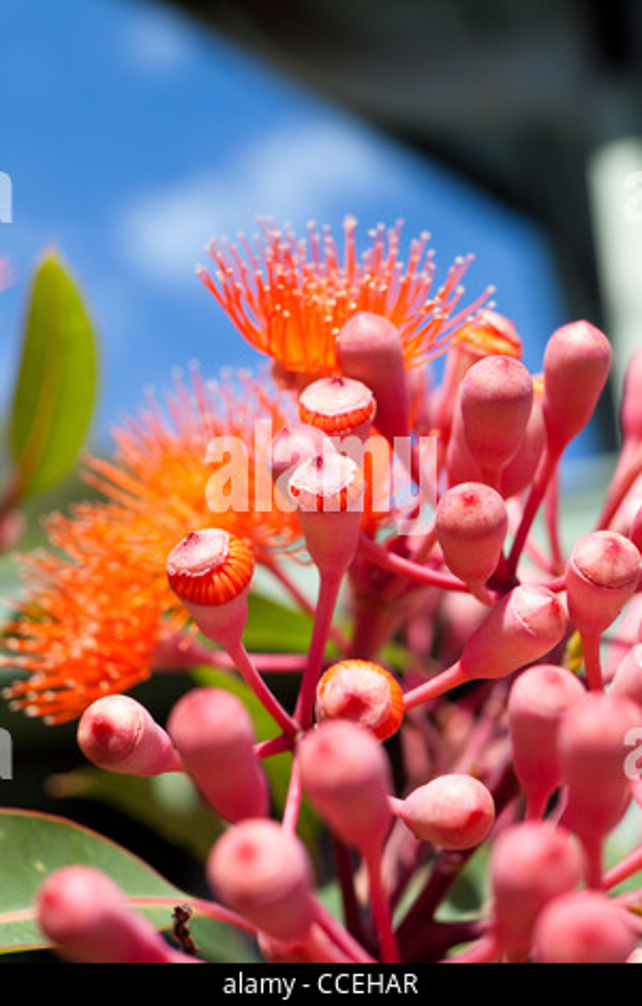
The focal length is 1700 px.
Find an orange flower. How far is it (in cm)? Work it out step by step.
Position in the image: (332, 292)
Edge pixels: (204, 283), (484, 300)
Size in the image = √((484 - 204)² + (300 - 283)²) = 281 px
Actual size ≈ 4.6 cm
Distance = focal length · actual size / size in the image = 1700 · 4.6 / 281 = 27.8 cm
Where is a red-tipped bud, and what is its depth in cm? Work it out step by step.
Position in the image: (540, 728)
Edge pixels: (531, 810), (546, 664)
Size in the image = √((546 - 531)² + (810 - 664)²) = 147 px
Actual size ≈ 1.8 cm
Distance = focal length · actual size / size in the image = 1700 · 1.8 / 147 = 20.8 cm
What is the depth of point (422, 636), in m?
0.37
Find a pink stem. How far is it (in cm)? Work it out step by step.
Position in the image: (317, 649)
Edge pixels: (302, 728), (330, 578)
Size in the image = √((330 - 302)² + (728 - 578)²) = 153 px
Actual size ≈ 2.2 cm
Distance = focal length · actual size / size in the image = 1700 · 2.2 / 153 = 24.4 cm
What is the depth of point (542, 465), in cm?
26.5
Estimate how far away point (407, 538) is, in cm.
27.4
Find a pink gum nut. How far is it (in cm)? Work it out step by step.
Position in the image: (501, 641)
Edge pixels: (407, 707), (559, 600)
Size in the image = √((559 - 407)² + (707 - 600)²) = 186 px
Actual size ≈ 2.6 cm
Distance = focal length · actual size / size in the image = 1700 · 2.6 / 186 = 23.8 cm
